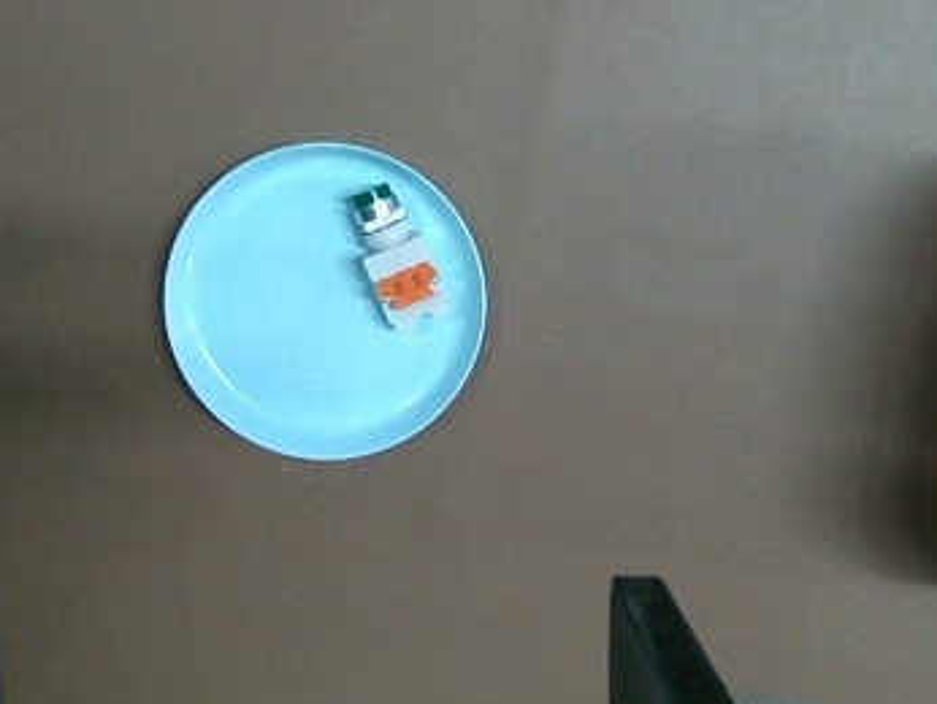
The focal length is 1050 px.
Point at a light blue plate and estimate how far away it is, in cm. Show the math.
Location: (288, 350)
Endpoints: (166, 301), (486, 301)
Size in pixels = 486 − 166 = 320 px
Actual size ≈ 18.4 cm
Depth = focal length × actual size / size in pixels = 1050 × 18.4 / 320 = 60.4 cm
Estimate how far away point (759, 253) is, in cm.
60.3
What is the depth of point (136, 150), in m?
0.607
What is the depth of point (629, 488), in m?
0.622
